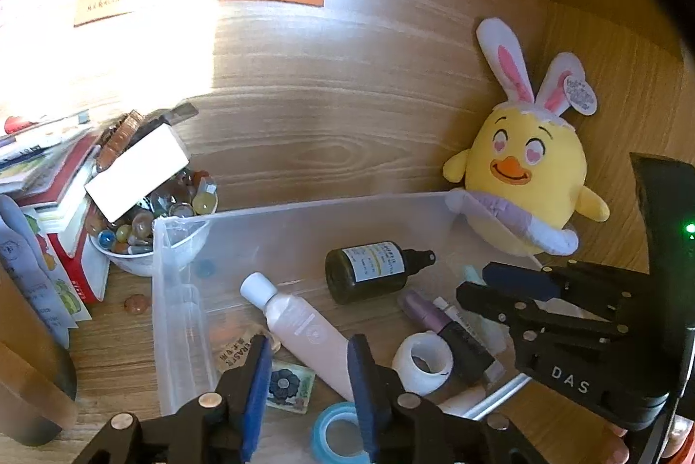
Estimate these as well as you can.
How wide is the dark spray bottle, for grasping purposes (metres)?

0.039 meters

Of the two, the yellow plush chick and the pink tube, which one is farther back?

The yellow plush chick

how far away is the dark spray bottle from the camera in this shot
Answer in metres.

0.204 meters

